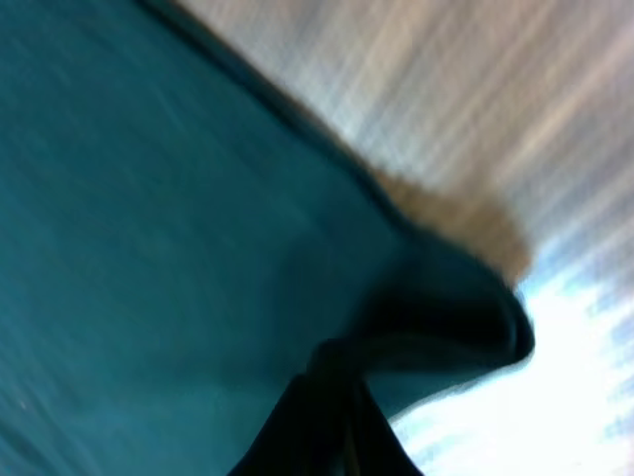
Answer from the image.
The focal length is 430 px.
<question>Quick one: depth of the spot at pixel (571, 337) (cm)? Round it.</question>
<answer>10 cm</answer>
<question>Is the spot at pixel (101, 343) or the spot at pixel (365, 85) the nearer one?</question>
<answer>The spot at pixel (365, 85)</answer>
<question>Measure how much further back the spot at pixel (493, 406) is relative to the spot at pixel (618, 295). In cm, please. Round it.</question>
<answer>3 cm</answer>
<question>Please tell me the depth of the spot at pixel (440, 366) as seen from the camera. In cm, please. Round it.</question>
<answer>12 cm</answer>
